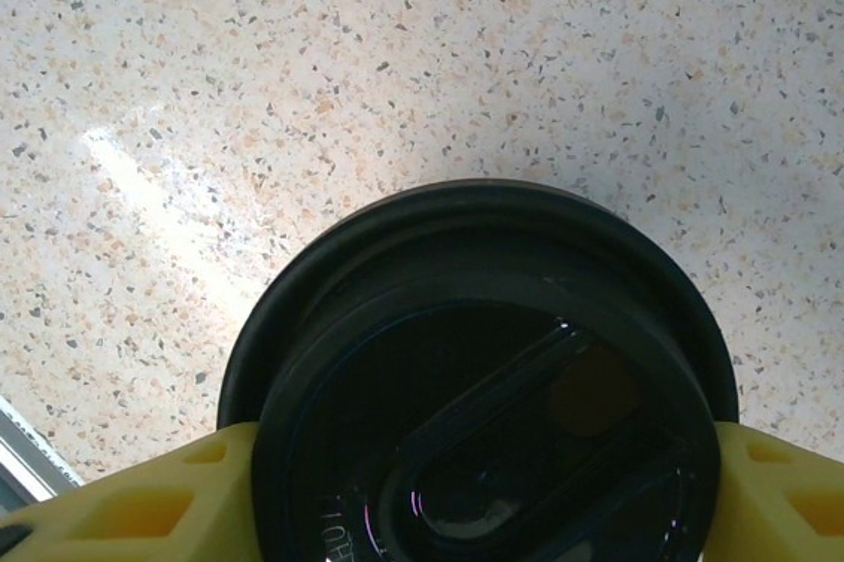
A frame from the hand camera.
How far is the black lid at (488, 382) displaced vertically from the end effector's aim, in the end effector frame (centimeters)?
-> Up: 1.8 cm.
